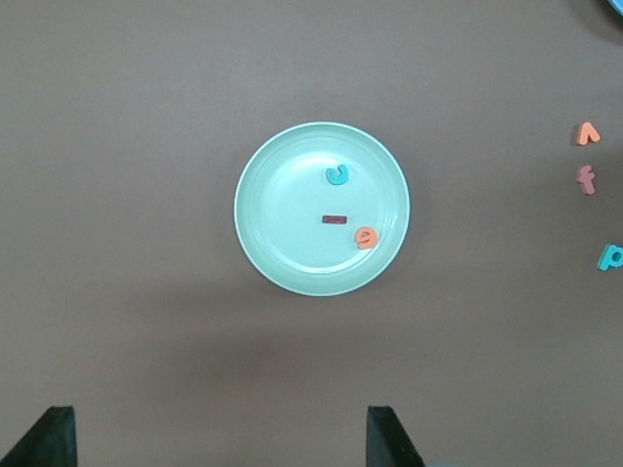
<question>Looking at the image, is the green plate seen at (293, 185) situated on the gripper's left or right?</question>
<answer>right</answer>
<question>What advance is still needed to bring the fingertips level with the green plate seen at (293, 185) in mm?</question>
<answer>417</answer>
